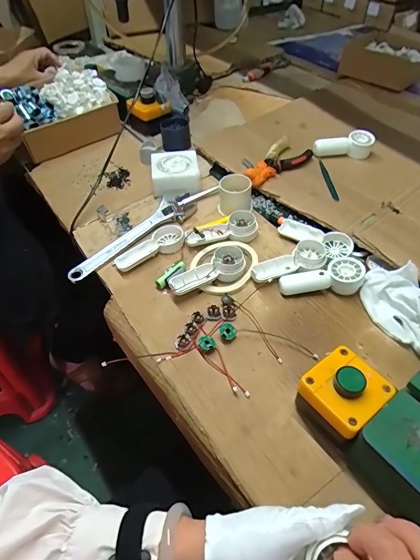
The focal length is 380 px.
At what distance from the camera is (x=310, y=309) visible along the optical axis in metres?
0.501

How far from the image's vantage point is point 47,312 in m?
0.800

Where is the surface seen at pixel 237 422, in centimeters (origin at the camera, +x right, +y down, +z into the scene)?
(2.9, 15.1, 40.9)

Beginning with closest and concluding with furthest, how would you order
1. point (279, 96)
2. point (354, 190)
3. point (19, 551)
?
point (19, 551) → point (354, 190) → point (279, 96)

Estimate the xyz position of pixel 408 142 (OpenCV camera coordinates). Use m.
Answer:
(0.426, -0.296, 0.824)

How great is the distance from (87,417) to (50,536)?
3.154 ft

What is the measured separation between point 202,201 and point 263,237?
0.424 ft

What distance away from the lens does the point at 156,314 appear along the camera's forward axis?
0.498m

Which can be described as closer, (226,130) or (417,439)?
(417,439)

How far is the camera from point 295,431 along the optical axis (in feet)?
1.313

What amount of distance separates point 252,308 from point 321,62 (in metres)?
0.938

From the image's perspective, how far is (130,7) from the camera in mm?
1116

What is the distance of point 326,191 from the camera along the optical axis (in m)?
0.649

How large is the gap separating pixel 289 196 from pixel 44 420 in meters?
0.957

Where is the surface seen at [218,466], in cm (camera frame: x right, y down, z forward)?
(0.9, 18.9, 38.9)

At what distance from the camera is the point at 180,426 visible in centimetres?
42.7

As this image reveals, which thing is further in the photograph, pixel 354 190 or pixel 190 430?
pixel 354 190

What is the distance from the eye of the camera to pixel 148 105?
2.514 ft

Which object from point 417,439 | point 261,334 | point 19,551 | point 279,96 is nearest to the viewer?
point 19,551

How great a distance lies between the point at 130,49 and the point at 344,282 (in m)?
1.017

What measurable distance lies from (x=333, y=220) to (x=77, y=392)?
950mm

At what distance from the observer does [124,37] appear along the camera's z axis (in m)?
1.145

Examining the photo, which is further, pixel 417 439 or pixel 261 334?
pixel 261 334
